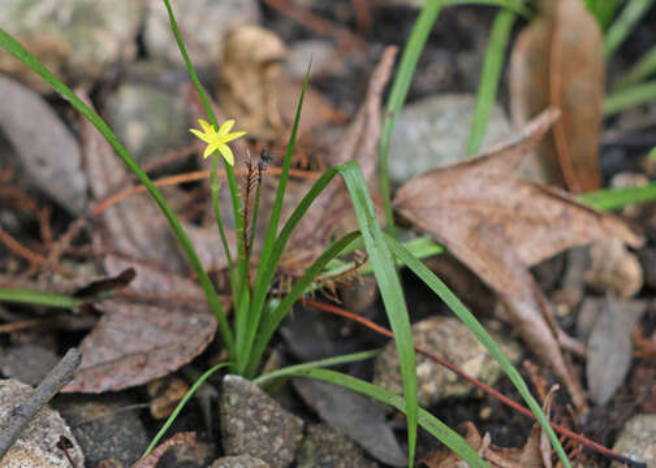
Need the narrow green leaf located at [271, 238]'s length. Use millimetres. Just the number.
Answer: 83
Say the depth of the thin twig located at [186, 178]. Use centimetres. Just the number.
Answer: 29
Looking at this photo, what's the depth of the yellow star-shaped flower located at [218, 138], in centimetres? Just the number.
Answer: 22
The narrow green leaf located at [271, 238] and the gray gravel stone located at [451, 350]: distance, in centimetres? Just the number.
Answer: 8
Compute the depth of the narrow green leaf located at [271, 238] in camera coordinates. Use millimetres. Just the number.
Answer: 236
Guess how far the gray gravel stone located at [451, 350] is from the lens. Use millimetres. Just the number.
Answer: 278
